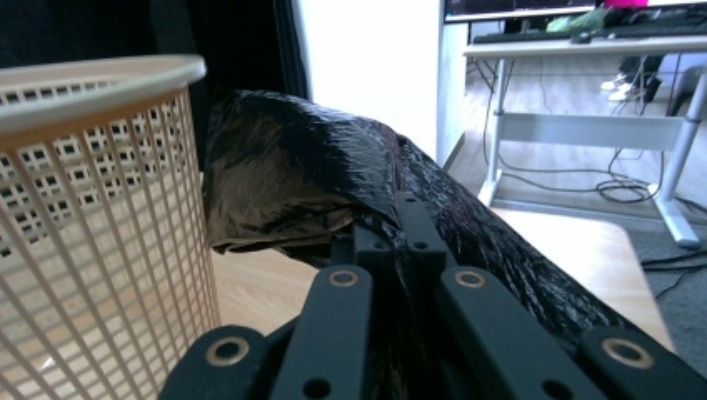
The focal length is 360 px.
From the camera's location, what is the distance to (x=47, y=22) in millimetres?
1054

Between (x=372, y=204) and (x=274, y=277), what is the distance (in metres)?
0.362

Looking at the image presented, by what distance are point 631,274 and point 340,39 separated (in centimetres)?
159.1

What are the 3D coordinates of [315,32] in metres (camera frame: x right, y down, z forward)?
(-0.173, -0.787, 1.704)

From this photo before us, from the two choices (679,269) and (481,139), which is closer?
(679,269)

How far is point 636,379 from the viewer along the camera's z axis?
0.161 ft

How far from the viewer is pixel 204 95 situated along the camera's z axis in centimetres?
153.9

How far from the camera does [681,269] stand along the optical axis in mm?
1251

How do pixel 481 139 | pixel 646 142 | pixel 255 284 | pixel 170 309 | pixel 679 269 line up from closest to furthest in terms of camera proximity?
1. pixel 170 309
2. pixel 255 284
3. pixel 679 269
4. pixel 646 142
5. pixel 481 139

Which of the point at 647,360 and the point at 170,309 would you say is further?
the point at 170,309

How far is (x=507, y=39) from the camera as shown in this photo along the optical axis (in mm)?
1475

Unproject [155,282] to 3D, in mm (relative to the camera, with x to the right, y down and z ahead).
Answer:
(-118, 50, 217)

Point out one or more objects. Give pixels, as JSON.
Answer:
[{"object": "glossy bag", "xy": [317, 167]}]

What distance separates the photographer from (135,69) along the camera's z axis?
0.306 m

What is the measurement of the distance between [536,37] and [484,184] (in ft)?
2.356

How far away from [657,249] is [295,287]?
152.9cm

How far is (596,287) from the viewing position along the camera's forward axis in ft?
1.240

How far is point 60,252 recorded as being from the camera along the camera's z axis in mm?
174
